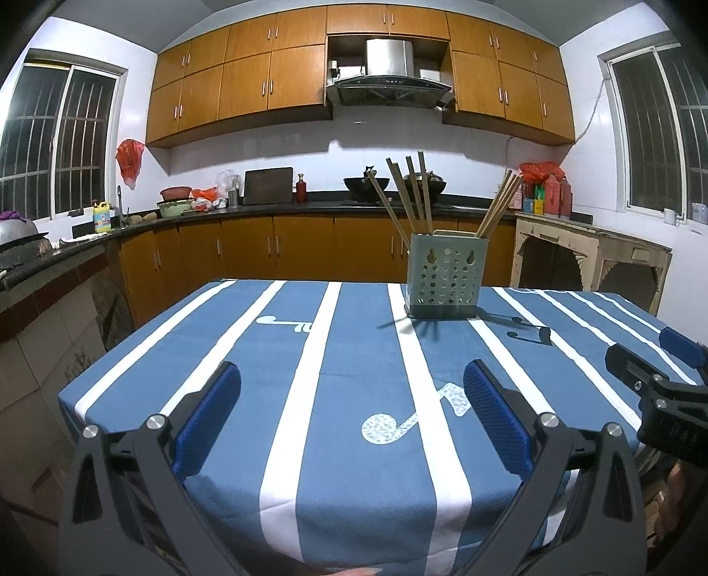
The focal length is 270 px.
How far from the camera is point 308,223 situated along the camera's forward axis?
1585mm

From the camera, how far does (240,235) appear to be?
1622 millimetres

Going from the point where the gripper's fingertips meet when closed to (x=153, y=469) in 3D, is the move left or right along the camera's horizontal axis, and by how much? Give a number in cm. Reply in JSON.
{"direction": "left", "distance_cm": 5.4}

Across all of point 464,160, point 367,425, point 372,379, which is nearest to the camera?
point 367,425

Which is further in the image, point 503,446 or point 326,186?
point 326,186

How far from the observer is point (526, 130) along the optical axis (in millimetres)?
1548

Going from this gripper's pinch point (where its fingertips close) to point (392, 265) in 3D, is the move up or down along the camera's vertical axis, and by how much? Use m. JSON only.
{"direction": "up", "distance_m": 0.178}

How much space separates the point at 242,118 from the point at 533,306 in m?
2.104

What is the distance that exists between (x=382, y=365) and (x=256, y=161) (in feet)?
7.204

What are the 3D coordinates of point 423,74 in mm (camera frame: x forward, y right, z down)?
(1681, 577, -1780)

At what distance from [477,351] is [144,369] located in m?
0.461

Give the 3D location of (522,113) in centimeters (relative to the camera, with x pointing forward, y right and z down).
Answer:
(140.8, 125.0, -130.2)

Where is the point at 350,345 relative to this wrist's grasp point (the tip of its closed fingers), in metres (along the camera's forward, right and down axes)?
(0.239, -0.005, 0.043)

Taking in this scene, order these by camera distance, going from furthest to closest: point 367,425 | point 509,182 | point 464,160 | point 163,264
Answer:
point 464,160
point 163,264
point 509,182
point 367,425

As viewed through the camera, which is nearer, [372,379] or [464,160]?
[372,379]

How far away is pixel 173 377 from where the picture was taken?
267 millimetres

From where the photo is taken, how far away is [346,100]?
1700 millimetres

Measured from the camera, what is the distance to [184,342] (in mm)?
345

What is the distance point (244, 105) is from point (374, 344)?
1.972 m

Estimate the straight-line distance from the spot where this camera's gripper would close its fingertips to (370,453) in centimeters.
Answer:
12.6

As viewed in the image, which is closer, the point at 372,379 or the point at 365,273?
the point at 372,379

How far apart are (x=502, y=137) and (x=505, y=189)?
2098 mm

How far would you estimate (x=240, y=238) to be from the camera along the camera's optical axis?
5.352 feet

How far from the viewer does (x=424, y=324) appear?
1.412 ft

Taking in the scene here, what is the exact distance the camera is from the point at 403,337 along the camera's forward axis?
392 millimetres

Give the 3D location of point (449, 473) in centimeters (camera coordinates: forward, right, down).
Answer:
(17.4, 7.8, 14.9)

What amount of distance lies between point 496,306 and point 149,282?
179.8 centimetres
